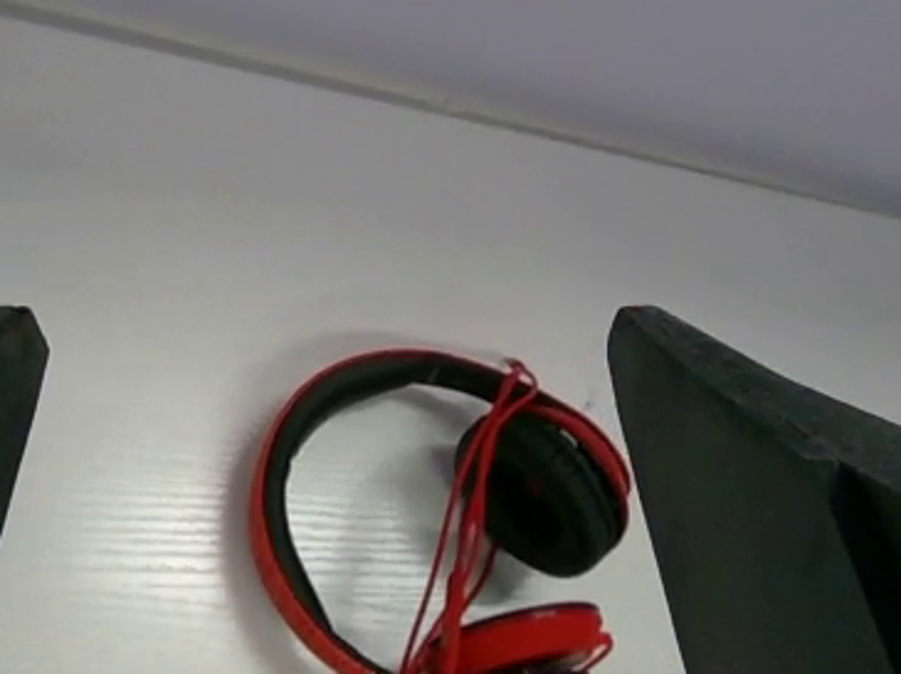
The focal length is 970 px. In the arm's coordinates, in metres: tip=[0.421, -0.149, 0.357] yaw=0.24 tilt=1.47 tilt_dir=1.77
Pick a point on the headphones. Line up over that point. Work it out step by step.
Headphones: pixel (285, 532)
Where the gripper would land: (62, 654)
Gap right in the picture ≈ 0.089 m
Gap up in the picture ≈ 0.053 m
Picture right, in the arm's axes = (cos(yaw), sin(yaw)) = (cos(0.24), sin(0.24)) = (0.971, 0.238)
Picture up, in the arm's axes = (-sin(yaw), cos(yaw)) = (-0.238, 0.971)
Move = gap right * picture right + gap up * picture up = 0.089 * (0.971, 0.238) + 0.053 * (-0.238, 0.971) = (0.074, 0.073) m
Goal = tip + move = (0.421, -0.149) + (0.074, 0.073) = (0.495, -0.076) m
Length of the move = sqrt(0.074^2 + 0.073^2) = 0.104 m
Lined up before the move (within 0.02 m)? 0.104 >= 0.02, so no
